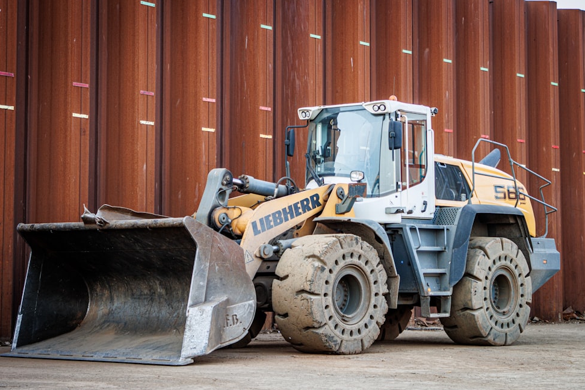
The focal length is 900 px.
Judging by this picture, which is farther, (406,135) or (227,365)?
(406,135)

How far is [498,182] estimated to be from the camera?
12.8 metres

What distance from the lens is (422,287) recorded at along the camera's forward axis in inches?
431

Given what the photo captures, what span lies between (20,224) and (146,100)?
129 inches

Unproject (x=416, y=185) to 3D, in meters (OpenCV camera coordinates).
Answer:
(1.55, -0.12, 11.22)

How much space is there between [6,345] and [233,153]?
4613 millimetres

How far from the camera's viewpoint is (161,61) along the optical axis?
1326 centimetres

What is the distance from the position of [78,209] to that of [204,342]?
4.03 m

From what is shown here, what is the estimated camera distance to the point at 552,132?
1845 cm

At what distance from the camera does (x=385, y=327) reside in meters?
12.6

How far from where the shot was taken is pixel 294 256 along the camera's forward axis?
31.1 ft

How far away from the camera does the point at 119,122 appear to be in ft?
40.9

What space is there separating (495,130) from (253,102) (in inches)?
247

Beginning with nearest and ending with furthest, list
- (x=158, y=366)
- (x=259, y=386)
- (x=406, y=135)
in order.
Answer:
(x=259, y=386) < (x=158, y=366) < (x=406, y=135)

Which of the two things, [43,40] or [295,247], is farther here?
[43,40]

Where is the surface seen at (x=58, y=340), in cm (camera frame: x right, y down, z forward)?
(-252, 156, 965)

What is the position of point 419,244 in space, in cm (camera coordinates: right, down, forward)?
(156, 61, 1108)

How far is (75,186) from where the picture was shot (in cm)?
1166

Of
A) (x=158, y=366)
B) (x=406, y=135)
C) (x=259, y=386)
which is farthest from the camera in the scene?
(x=406, y=135)

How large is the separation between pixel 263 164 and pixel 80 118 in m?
3.17

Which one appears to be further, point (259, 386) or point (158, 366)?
point (158, 366)

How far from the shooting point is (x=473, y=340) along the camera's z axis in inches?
461

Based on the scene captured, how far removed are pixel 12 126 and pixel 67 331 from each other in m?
2.89
